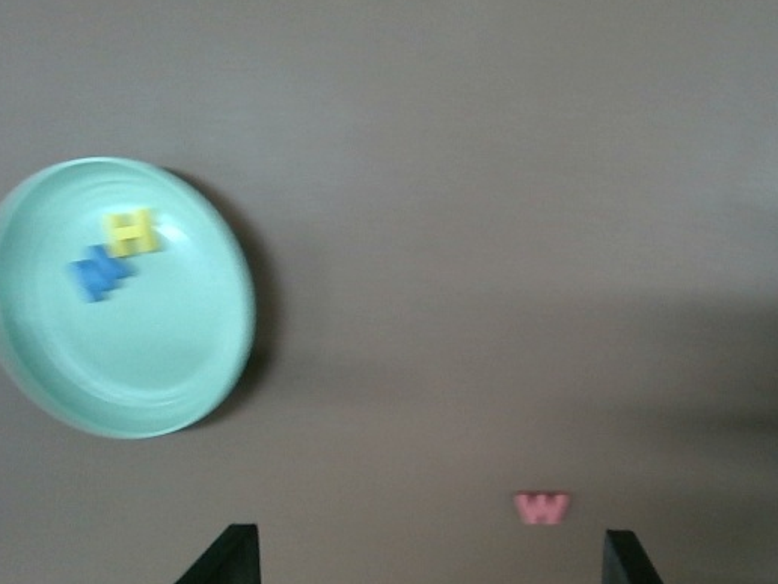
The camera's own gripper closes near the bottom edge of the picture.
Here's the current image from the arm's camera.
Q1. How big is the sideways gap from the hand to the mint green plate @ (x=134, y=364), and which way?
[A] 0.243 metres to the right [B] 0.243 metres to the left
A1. [B] 0.243 metres to the left

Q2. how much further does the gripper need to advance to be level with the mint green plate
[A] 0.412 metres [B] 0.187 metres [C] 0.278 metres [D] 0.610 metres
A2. [C] 0.278 metres

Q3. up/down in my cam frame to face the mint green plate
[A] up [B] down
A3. [A] up

